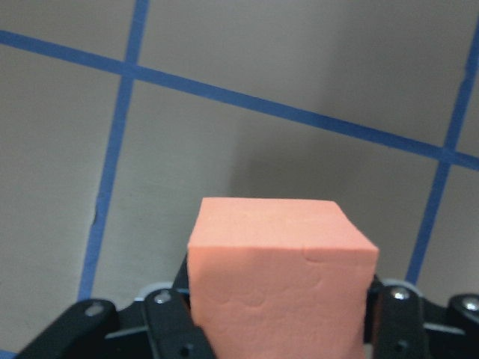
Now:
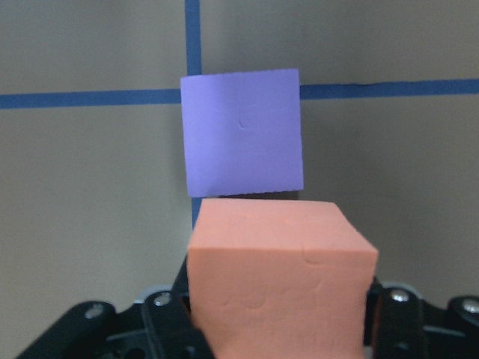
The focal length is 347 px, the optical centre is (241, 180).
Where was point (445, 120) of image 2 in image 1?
[82, 91]
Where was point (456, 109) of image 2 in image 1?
[93, 84]
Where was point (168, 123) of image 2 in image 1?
out of view
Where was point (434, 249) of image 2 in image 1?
[48, 200]
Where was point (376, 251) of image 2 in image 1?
moved
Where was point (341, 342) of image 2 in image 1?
moved
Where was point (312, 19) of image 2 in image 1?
out of view
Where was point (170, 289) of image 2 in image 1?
on the gripper
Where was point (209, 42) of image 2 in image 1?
out of view
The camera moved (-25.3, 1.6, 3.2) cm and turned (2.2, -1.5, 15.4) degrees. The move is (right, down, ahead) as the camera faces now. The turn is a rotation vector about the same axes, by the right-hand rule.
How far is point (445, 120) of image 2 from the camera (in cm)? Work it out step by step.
In image 1: (82, 91)
Lens distortion: small
Corrected for the turn = (82, 91) rotated by (-2.2, 1.5, -15.4) degrees = (78, 149)
Disparity in x = 78 - 445 = -367 px
Pixels from centre = 78 - 241 = -163 px
Depth = (focal length × move right - pixels from centre × move ahead) / disparity = (347 × (-25.3) - (-163) × 3.2) / (-367) = (-8779.1 - (-521.6)) / (-367) = -8257.5 / (-367) = 22.5 cm
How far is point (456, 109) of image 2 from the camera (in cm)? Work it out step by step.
In image 1: (93, 84)
Lens distortion: small
Corrected for the turn = (93, 84) rotated by (-2.2, 1.5, -15.4) degrees = (87, 140)
Disparity in x = 87 - 456 = -369 px
Pixels from centre = 87 - 241 = -154 px
Depth = (focal length × move right - pixels from centre × move ahead) / disparity = (347 × (-25.3) - (-154) × 3.2) / (-369) = (-8779.1 - (-492.8)) / (-369) = -8286.3 / (-369) = 22.5 cm
